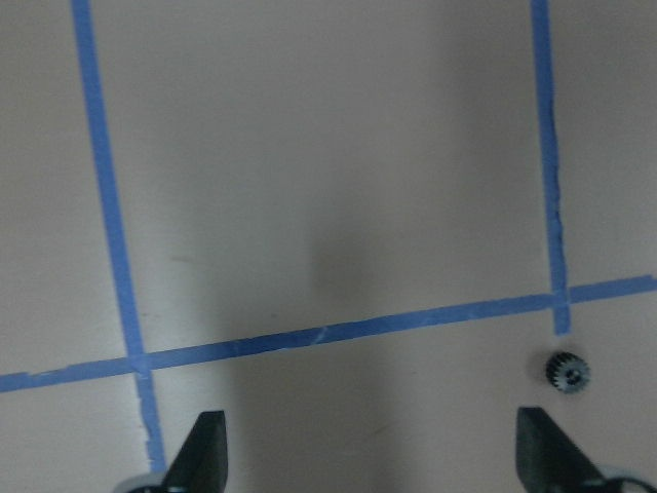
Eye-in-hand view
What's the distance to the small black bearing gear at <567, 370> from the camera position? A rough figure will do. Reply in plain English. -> The small black bearing gear at <567, 370> has a depth from the camera of 27 cm.
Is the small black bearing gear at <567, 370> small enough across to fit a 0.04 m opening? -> Yes.
